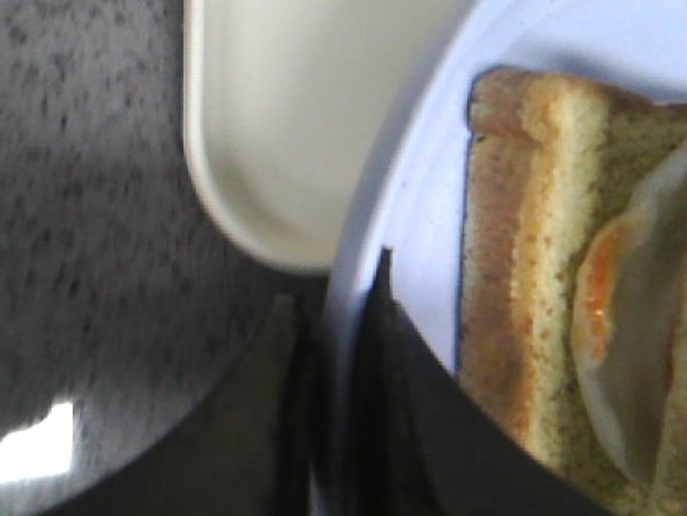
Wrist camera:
In this image, the depth of point (545, 459) is roughly 158 mm.
Point (153, 463) sits 73 mm from the camera.
The estimated depth of point (619, 102) from the camera is 157 mm.
